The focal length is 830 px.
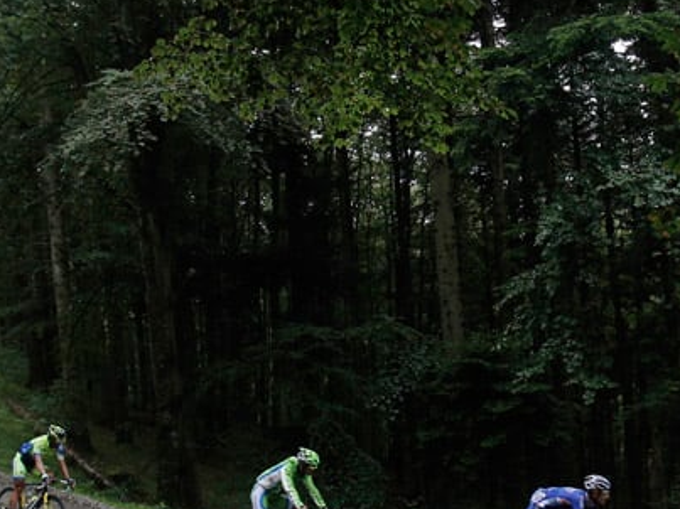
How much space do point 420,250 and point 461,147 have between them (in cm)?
1375

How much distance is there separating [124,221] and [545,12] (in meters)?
11.0

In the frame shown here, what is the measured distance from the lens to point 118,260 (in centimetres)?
2044

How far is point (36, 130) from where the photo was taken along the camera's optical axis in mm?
17228

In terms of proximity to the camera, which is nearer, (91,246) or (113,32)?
(113,32)

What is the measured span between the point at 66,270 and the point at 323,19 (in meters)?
15.4

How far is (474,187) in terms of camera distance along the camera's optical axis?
2714 cm

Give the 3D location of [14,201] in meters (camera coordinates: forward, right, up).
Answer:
(17.72, -7.17, 1.16)

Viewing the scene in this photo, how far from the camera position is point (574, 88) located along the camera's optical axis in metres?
15.1

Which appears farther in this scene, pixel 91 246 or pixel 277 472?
pixel 91 246

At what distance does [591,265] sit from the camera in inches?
604

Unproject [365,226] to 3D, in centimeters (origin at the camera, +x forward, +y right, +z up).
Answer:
(3410, 93, 111)

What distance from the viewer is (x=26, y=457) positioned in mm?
13045

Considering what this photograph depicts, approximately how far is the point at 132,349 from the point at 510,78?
68.3 ft

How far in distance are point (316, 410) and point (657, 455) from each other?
10.0m

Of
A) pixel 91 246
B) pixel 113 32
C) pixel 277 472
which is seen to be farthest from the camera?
pixel 91 246

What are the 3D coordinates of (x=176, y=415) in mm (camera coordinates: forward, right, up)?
(17907, -3628, -3547)

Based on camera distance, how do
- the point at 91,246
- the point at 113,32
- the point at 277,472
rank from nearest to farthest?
the point at 277,472 < the point at 113,32 < the point at 91,246

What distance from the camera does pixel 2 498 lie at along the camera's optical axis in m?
13.3

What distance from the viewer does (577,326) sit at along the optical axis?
15.5 metres

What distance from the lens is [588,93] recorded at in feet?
49.5

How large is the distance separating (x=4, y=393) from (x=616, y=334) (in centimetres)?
1969
